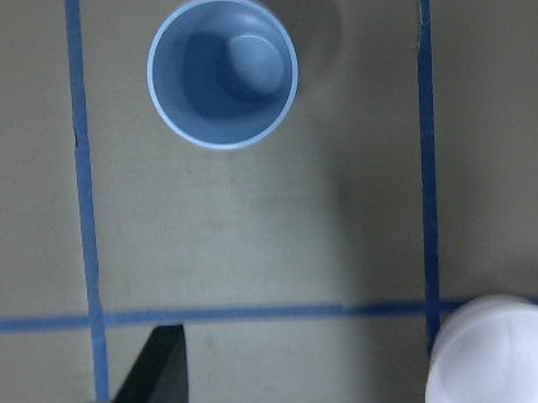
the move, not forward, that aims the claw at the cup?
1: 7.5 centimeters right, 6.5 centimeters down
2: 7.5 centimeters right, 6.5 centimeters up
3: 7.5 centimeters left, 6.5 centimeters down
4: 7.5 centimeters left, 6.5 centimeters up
4
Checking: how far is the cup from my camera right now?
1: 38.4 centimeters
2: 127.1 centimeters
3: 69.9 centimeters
1
